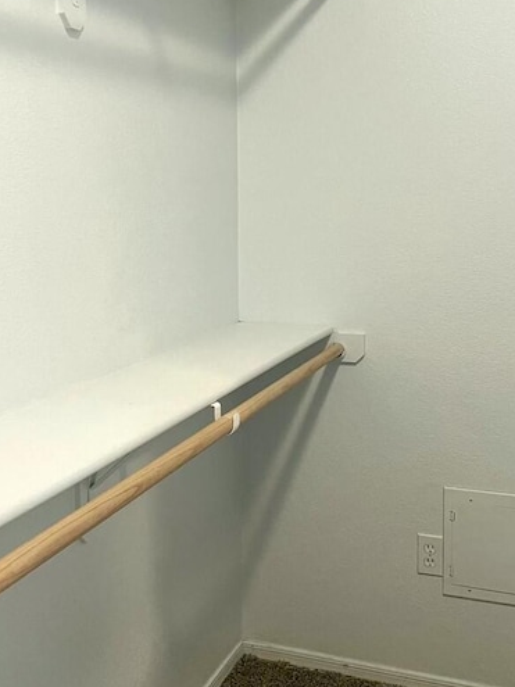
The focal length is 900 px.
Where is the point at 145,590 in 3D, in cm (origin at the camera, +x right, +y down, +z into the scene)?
(-24, 53, 197)

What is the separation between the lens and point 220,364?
1.79 metres

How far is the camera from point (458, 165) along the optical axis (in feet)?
7.01

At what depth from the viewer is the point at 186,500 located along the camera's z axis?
2.14 metres

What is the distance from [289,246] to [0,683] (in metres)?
1.25

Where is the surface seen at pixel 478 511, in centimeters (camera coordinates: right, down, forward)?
(54, 41, 225)

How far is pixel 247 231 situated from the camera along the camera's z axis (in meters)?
2.35

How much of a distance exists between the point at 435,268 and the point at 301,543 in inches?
32.0

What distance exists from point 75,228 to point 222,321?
2.40ft

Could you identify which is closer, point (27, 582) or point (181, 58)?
point (27, 582)

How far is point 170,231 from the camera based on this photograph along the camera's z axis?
1982 mm

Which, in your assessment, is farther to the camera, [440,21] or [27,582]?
[440,21]

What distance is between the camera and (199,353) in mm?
1912

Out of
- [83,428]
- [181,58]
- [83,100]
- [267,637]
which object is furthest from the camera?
[267,637]

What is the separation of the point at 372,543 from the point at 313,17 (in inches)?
52.8

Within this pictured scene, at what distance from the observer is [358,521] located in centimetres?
237

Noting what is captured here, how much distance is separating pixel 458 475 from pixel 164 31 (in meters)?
1.26

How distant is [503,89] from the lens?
2.07 meters

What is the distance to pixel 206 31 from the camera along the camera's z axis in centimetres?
212

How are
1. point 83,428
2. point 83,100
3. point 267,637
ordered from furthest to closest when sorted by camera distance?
1. point 267,637
2. point 83,100
3. point 83,428

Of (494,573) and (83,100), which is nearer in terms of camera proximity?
(83,100)

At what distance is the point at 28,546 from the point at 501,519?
147 cm

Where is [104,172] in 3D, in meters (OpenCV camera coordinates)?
(-0.29, -0.33, 1.70)
